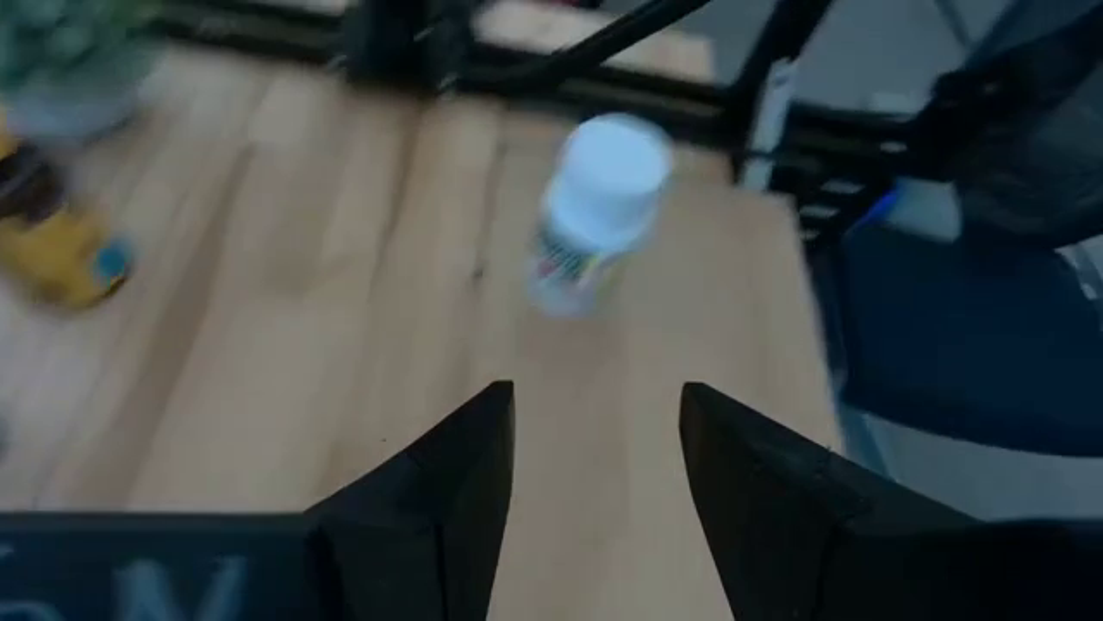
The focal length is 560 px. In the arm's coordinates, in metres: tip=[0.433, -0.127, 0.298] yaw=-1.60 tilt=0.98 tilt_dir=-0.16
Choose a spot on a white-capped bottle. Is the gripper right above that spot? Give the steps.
White-capped bottle: at (593, 206)
Going straight down, the gripper lands at: (509, 571)
Gap right in the image ≈ 0.018 m
Gap up in the image ≈ 0.131 m
Image right, in the arm's axes = (cos(yaw), sin(yaw)) = (cos(-1.60), sin(-1.60)) = (-0.029, -1.000)
Image up, in the arm's axes = (-sin(yaw), cos(yaw)) = (1.000, -0.029)
Move = gap right · image right + gap up · image up = 0.018 · (-0.029, -1.000) + 0.131 · (1.000, -0.029) = (0.130, -0.022) m
Goal = tip + move = (0.433, -0.127) + (0.130, -0.022) = (0.563, -0.149) m
Length of the move = √(0.130² + (-0.022)²) = 0.132 m
Lined up (within 0.02 m)? 0.132 ≥ 0.02, so no
